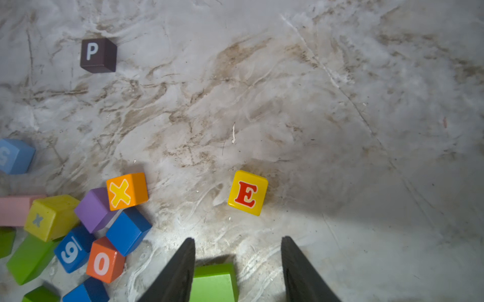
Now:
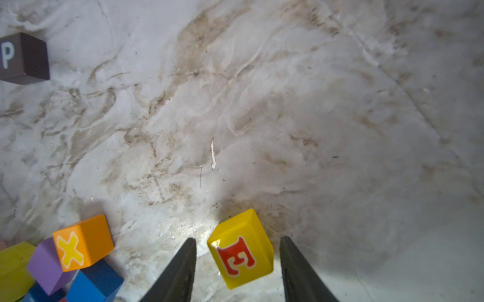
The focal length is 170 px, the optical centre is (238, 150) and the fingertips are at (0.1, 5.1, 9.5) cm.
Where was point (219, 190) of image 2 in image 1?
[235, 158]
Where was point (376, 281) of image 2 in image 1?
[335, 221]
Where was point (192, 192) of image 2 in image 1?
[216, 158]
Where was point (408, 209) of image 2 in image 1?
[354, 174]
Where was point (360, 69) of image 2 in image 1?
[329, 88]
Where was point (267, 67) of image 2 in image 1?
[274, 81]
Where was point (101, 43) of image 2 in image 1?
[161, 53]
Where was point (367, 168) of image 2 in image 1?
[331, 147]
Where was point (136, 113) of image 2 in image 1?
[181, 101]
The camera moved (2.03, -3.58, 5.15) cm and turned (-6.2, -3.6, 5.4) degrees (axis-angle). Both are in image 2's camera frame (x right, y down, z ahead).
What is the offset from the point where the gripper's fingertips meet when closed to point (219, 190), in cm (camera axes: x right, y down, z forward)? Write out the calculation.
Same point in image 1: (235, 158)
Lens distortion: small
Without the rotation = (235, 158) rotated by (6.2, 3.6, -5.4) degrees = (246, 139)
Shift in y = 139 - 190 = -51 px
Pixels from centre = 139 - 150 = -11 px
Depth = (focal length × move down - pixels from centre × move ahead) / shift = (170 × (-3.58) - (-11) × 5.15) / (-51) = (-608.6 - (-56.65)) / (-51) = -551.95 / (-51) = 10.8 cm
Right of the camera = (x - centre x) × depth / focal length = (219 - 238) × 10.8 / 170 = -1.2 cm
Down from the camera = (y - centre y) × depth / focal length = (190 - 150) × 10.8 / 170 = 2.5 cm
From the fingertips = (right, down, depth) - fingertips = (-1.2, 2.5, 10.8) - (0.1, 5.1, 9.5) = (-1.3, -2.6, 1.3) cm
Between the fingers? no
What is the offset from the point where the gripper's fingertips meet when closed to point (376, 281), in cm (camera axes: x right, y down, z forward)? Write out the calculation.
Same point in image 1: (335, 221)
Lens distortion: small
Without the rotation = (335, 221) rotated by (6.2, 3.6, -5.4) degrees = (351, 193)
Shift in y = 193 - 281 = -88 px
Pixels from centre = 193 - 150 = 43 px
Depth = (focal length × move down - pixels from centre × move ahead) / shift = (170 × (-3.58) - 43 × 5.15) / (-88) = (-608.6 - 221.45) / (-88) = -830.05 / (-88) = 9.4 cm
Right of the camera ≈ 7.7 cm
Down from the camera ≈ 6.8 cm
From the fingertips = (right, down, depth) - fingertips = (7.7, 6.8, 9.4) - (0.1, 5.1, 9.5) = (7.6, 1.7, -0.1) cm
Between the fingers? no
